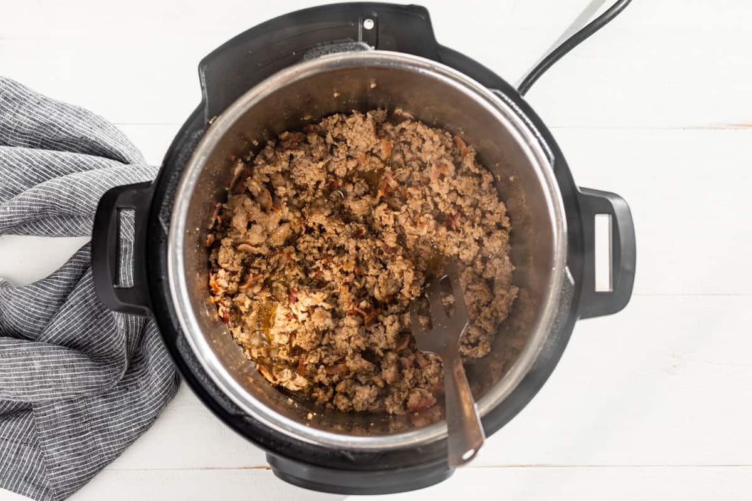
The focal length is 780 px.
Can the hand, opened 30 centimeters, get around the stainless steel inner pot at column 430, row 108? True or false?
True
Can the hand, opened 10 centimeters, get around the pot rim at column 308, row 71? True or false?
False
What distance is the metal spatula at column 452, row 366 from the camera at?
46.8 centimeters
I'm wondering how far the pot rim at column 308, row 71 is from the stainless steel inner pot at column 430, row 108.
8.9 centimeters
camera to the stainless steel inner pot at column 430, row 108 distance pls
49.7 centimeters
